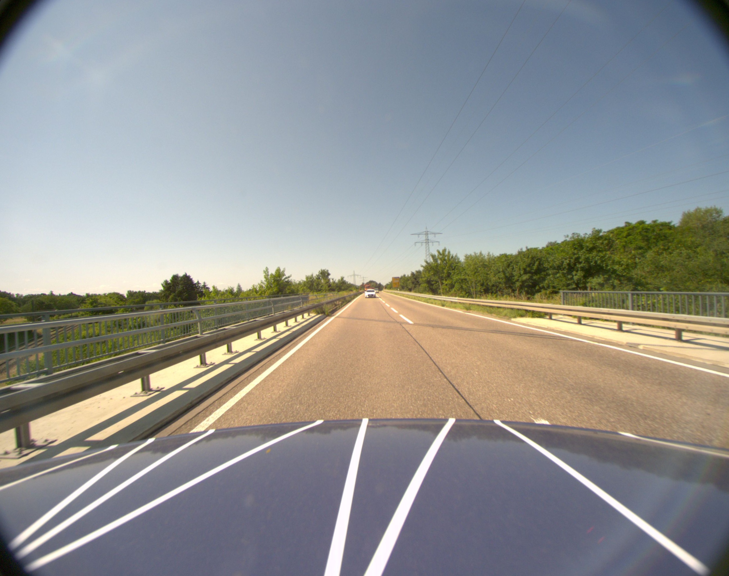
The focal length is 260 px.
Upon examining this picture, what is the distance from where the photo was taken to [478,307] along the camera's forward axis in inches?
608

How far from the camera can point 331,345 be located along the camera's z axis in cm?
767

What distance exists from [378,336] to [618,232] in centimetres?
4769

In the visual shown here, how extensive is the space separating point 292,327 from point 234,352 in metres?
4.31

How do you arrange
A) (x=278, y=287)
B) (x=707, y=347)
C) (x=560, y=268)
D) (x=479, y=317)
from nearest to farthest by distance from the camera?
(x=707, y=347)
(x=479, y=317)
(x=560, y=268)
(x=278, y=287)

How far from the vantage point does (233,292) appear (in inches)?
1180

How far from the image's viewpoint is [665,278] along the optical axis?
21.0 metres

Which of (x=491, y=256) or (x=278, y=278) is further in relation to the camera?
(x=491, y=256)

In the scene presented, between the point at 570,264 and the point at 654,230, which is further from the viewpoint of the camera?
the point at 654,230

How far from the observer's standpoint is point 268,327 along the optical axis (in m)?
7.80

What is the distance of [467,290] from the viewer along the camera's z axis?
1288 inches

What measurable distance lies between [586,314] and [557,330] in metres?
1.36

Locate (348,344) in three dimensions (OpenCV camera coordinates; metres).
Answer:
(-0.51, 1.59, 7.61)

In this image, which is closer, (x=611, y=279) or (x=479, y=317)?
(x=479, y=317)

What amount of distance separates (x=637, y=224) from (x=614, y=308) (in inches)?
1559

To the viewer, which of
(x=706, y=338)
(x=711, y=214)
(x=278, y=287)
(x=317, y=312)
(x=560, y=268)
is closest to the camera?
(x=706, y=338)

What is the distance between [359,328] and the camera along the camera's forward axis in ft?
35.3

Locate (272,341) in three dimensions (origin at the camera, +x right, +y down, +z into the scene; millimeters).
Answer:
(-2979, 1597, 8152)

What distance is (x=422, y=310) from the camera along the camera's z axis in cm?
2032

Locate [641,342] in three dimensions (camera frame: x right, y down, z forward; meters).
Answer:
(7.13, 1.33, 6.64)

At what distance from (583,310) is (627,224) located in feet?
147

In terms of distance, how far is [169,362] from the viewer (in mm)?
3832

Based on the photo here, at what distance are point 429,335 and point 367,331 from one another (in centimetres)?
231
